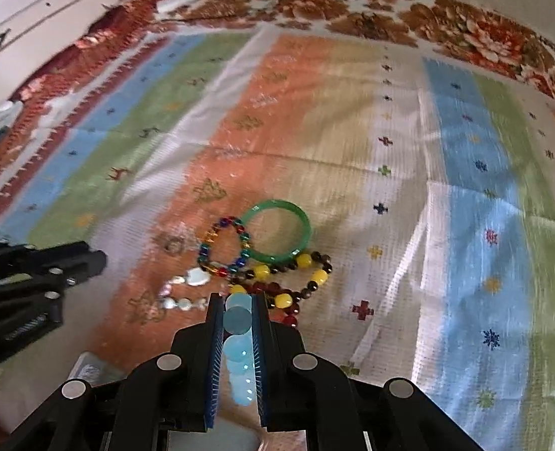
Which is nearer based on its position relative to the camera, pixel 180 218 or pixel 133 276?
pixel 133 276

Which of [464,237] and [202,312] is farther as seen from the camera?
[464,237]

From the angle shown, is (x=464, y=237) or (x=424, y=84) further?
(x=424, y=84)

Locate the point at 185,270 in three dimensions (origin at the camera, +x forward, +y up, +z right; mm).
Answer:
(289, -44, -89)

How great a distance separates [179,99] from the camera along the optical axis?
471 mm

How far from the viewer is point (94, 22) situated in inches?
31.55

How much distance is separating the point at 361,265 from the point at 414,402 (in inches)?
9.05

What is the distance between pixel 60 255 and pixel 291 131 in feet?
1.047

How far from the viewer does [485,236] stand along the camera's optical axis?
29.0 cm

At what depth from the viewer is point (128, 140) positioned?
416mm

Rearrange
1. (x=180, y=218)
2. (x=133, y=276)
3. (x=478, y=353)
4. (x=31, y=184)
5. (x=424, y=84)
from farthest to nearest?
1. (x=424, y=84)
2. (x=31, y=184)
3. (x=180, y=218)
4. (x=133, y=276)
5. (x=478, y=353)

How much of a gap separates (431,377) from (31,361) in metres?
0.383

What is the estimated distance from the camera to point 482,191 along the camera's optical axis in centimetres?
32.4

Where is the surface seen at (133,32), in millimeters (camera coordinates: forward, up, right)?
(722, 587, -411)

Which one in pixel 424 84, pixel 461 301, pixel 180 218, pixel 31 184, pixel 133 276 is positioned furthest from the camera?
pixel 424 84

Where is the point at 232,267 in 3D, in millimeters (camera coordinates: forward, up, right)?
(276, -38, -41)

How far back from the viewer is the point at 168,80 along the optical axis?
52.0 centimetres

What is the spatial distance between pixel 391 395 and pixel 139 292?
269mm

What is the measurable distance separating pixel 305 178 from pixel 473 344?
252mm

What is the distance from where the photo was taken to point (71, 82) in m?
0.588

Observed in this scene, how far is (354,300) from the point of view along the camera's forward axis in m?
0.266

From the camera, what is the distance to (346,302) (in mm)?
266

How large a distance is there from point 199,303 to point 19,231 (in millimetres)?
301
